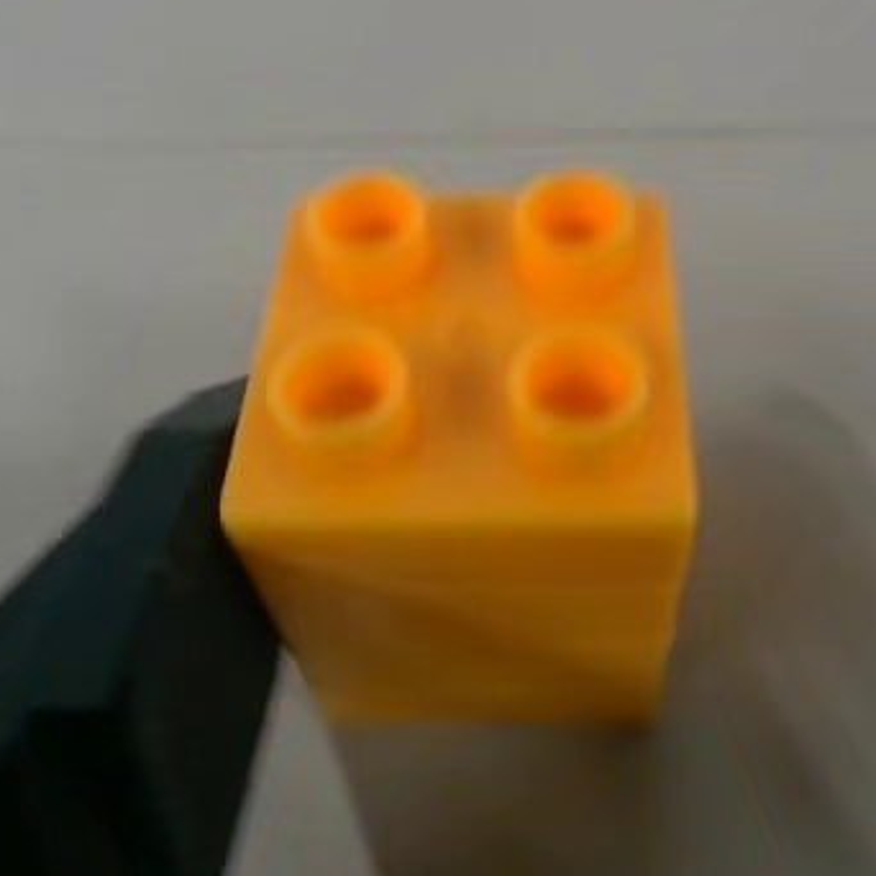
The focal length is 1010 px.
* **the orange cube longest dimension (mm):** 45
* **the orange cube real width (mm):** 32
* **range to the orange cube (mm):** 67
